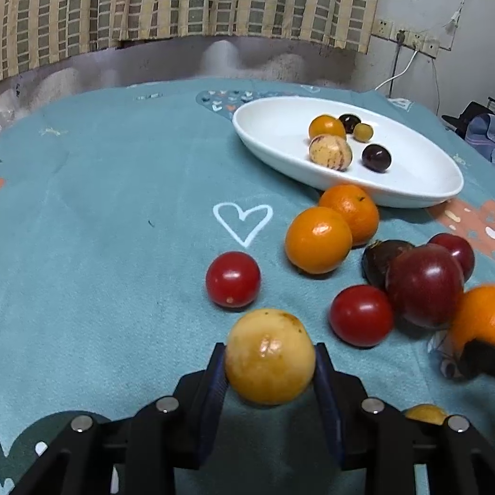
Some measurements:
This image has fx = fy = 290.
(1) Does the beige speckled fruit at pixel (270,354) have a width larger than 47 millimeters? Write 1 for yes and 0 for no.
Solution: 0
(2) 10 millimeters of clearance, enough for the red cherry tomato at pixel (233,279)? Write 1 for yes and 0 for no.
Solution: 0
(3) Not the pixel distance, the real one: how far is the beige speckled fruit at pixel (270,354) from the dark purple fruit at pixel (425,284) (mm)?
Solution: I get 75 millimeters.
